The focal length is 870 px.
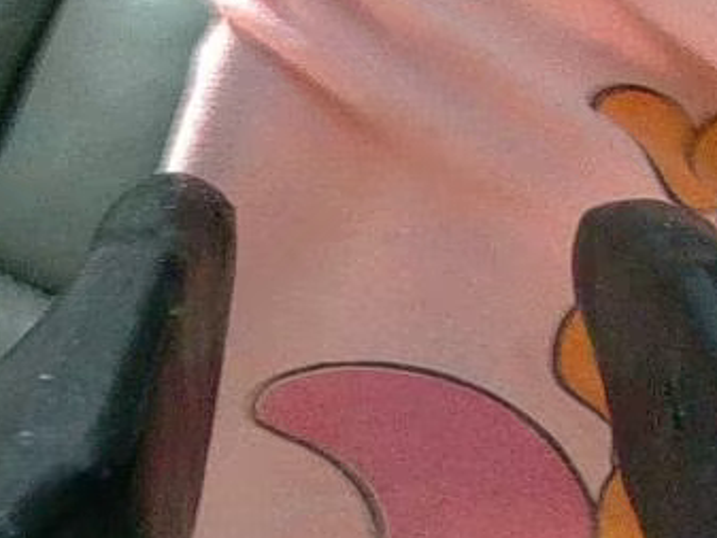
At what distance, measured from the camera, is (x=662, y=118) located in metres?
0.207

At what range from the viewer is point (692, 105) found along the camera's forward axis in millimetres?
210

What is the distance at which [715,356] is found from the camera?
0.226 feet

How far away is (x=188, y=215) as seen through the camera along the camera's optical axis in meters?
0.088

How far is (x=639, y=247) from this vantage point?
0.286 feet

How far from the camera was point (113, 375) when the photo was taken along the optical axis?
0.062 meters

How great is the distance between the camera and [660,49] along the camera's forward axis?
203 mm

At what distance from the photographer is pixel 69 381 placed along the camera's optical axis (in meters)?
0.062

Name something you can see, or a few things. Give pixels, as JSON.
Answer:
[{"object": "cloth", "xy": [511, 88]}]

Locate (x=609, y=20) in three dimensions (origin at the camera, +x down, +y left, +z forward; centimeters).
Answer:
(-5.8, -5.8, 19.4)
